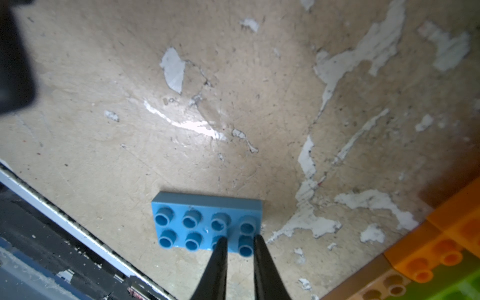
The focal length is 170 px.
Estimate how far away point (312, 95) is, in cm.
7.9
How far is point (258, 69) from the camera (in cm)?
7.7
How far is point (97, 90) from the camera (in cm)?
8.7
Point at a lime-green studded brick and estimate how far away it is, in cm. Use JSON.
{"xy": [435, 290], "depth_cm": 9.0}
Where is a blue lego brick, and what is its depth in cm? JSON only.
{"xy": [192, 219], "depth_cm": 9.3}
